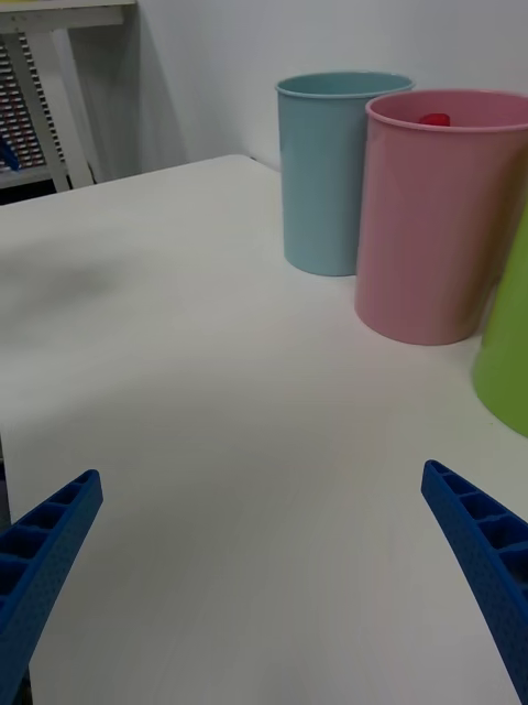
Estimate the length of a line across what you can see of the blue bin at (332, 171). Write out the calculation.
Real size: about 27.0 cm
Edge pixels: (344, 72), (344, 275)
Apparent size = 275 - 72 = 203 px
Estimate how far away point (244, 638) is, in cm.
26.8
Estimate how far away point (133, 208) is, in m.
0.808
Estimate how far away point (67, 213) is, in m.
0.809
